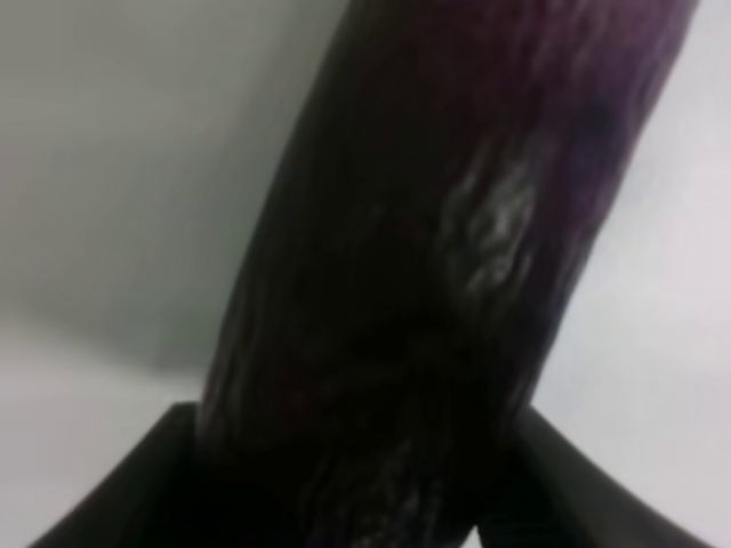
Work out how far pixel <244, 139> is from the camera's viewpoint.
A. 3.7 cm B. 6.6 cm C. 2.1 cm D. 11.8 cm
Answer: D
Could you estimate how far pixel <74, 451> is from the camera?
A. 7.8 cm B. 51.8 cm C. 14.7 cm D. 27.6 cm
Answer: C
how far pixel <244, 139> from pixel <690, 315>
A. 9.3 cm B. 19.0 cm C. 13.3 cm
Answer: A
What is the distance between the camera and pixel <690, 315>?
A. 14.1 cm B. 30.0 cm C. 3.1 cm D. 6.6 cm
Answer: A
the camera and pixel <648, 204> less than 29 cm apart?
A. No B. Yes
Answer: B
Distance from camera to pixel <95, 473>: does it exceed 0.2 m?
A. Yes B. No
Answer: B
